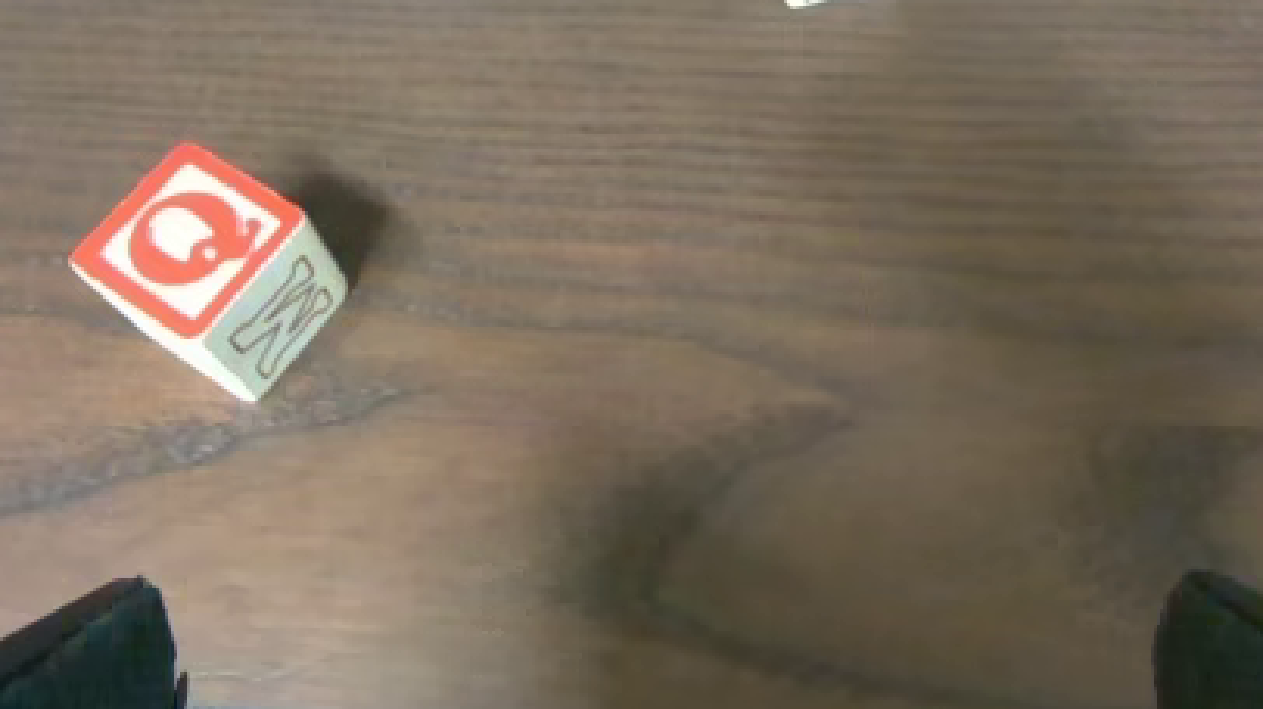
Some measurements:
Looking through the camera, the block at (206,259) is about 0.171 m away.
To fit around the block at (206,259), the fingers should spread 0.040 m.
